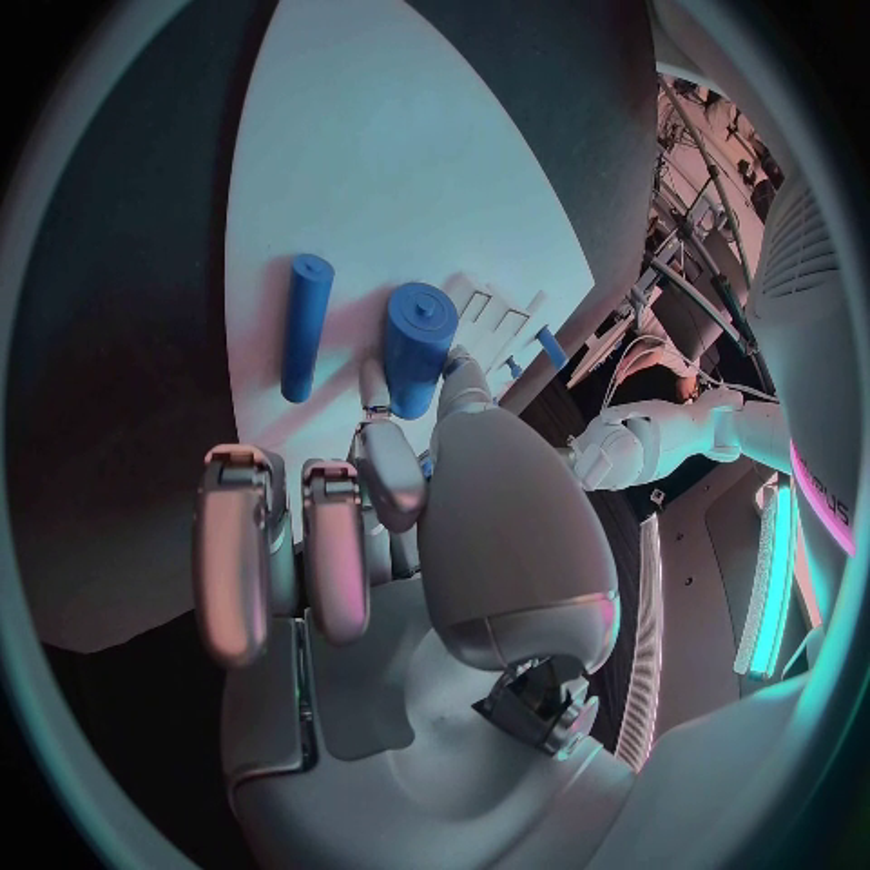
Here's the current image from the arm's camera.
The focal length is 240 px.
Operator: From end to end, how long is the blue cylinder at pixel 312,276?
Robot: 4.9 cm
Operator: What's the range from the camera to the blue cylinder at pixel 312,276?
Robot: 6.5 cm
